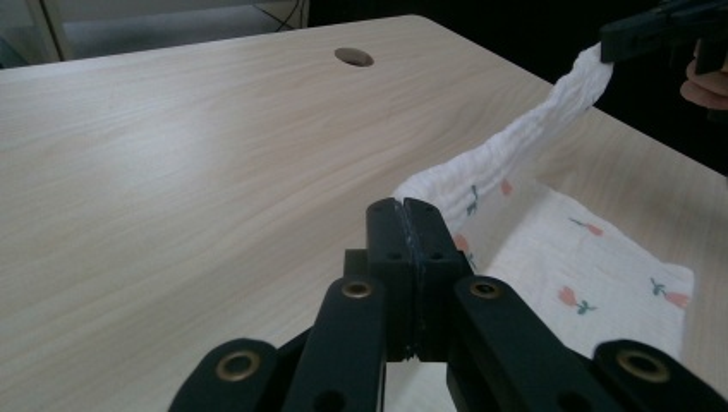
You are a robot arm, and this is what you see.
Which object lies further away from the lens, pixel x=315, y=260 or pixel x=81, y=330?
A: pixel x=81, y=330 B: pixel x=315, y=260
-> B
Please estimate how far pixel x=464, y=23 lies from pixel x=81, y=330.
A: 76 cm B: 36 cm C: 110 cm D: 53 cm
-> C
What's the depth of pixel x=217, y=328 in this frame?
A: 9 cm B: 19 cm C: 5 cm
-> B
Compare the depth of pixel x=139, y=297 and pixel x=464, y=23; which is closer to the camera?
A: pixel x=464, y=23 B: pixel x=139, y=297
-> B
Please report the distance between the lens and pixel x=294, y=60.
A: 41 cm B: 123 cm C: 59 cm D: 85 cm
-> A
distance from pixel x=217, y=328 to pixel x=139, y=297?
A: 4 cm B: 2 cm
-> A
